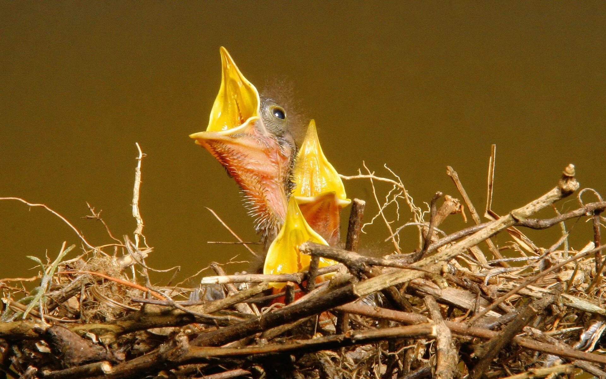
(1) What is the maximum extent of the dry stick at (386,279)? Tell me briefly.
Solution: Approximately 12.5 cm.
(2) Longest visible extent of the twig at (265,277)? Answer in a sentence.
Solution: It's 4.5 cm long.
